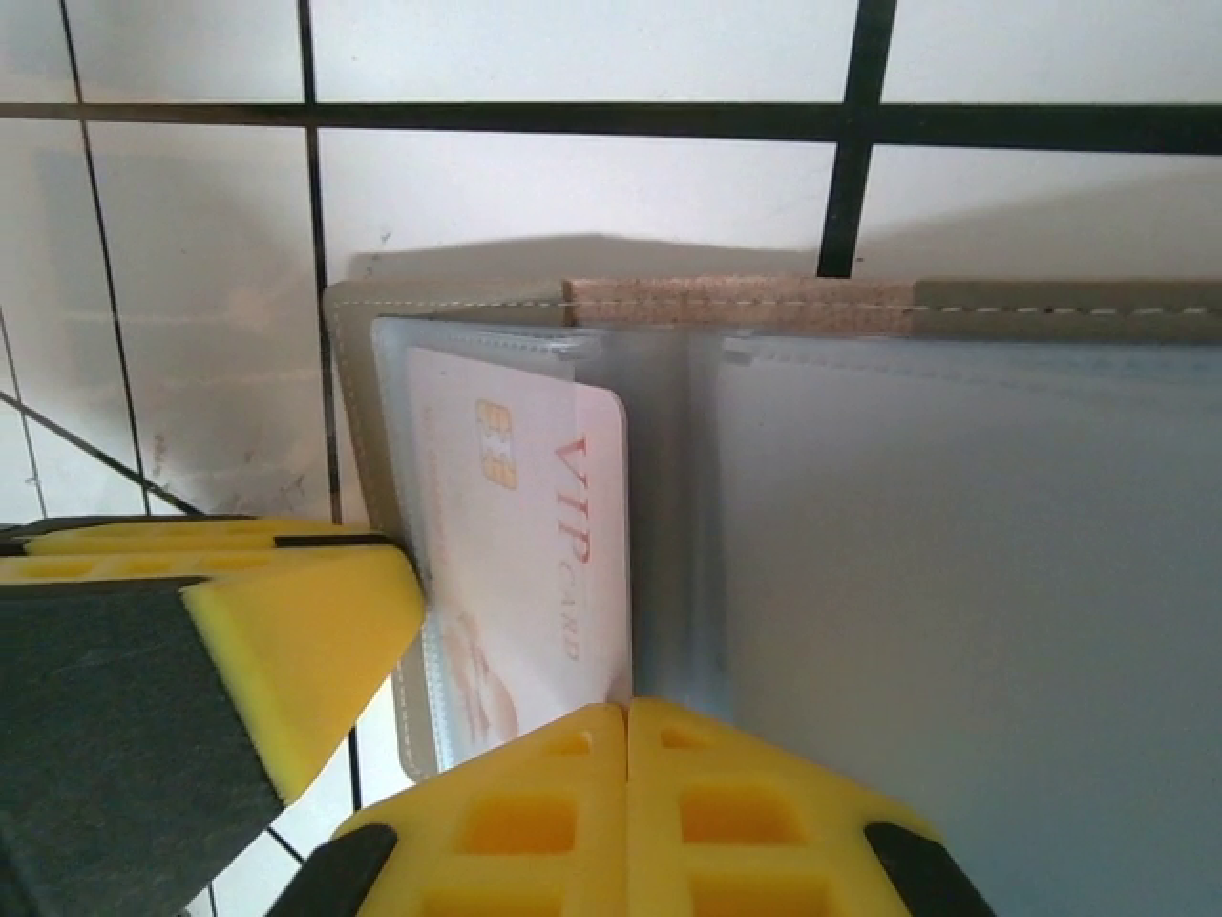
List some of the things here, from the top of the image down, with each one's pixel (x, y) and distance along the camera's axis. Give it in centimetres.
1. beige card holder: [1144, 312]; 6.7 cm
2. pink VIP card: [524, 526]; 10.9 cm

